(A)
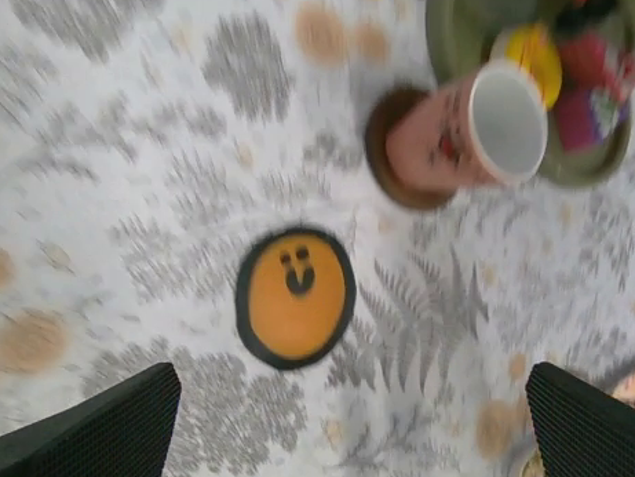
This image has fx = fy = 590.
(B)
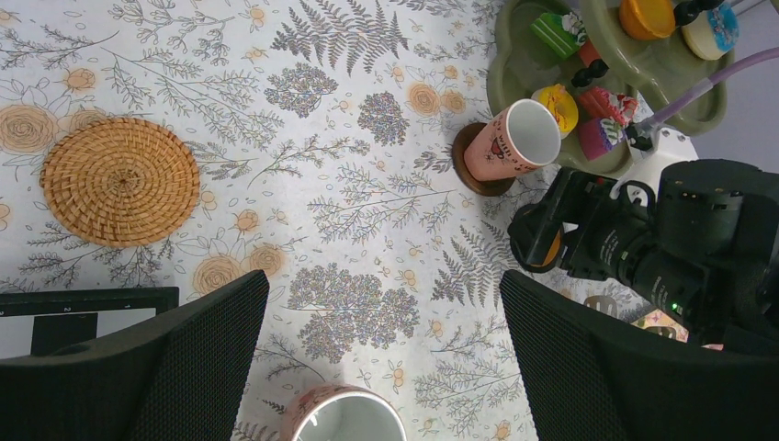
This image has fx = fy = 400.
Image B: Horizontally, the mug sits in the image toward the right.
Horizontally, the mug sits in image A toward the right.
